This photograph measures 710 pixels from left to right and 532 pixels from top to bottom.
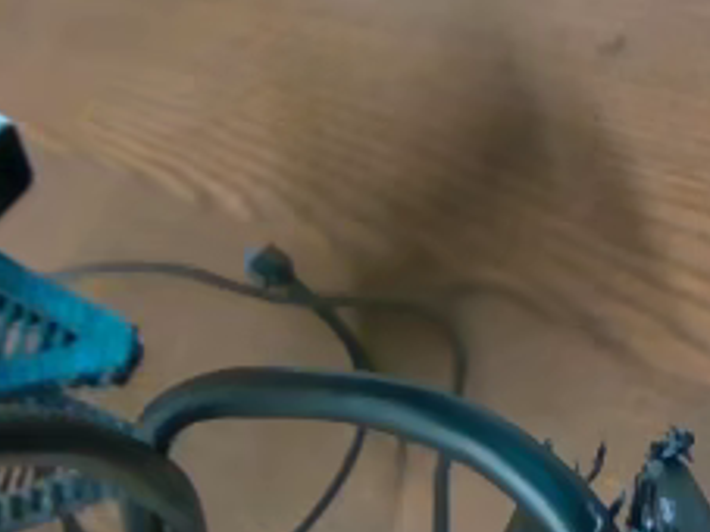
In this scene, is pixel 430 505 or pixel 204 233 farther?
pixel 204 233

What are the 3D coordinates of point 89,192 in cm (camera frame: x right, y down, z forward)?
(-17.6, -5.2, 75.1)

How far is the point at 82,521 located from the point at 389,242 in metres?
0.225

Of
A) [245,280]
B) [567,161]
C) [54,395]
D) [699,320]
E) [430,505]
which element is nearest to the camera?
[54,395]

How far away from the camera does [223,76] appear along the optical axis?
71.8cm

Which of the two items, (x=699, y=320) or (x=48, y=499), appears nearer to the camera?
(x=48, y=499)

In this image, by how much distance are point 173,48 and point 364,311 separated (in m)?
0.322

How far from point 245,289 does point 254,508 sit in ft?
0.425

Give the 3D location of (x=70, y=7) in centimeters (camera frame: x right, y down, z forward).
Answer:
(-22.9, -21.6, 89.6)

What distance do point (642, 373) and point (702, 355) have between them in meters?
0.028

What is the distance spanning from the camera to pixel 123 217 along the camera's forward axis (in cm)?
71.2

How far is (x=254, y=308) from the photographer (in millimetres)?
595

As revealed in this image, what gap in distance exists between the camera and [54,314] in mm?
308

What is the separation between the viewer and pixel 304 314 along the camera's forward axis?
0.570 metres

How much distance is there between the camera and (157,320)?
25.32 inches

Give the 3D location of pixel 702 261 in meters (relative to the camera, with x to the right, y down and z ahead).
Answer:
(0.152, -0.001, 0.430)

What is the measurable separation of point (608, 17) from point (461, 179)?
0.389 ft

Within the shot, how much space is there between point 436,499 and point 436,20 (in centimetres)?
29.0

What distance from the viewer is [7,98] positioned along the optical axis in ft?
2.898

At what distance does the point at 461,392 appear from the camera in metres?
0.483

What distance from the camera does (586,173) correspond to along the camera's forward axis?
0.491m

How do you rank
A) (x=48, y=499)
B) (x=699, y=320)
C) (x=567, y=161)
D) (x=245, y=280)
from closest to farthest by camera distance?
(x=48, y=499)
(x=699, y=320)
(x=567, y=161)
(x=245, y=280)
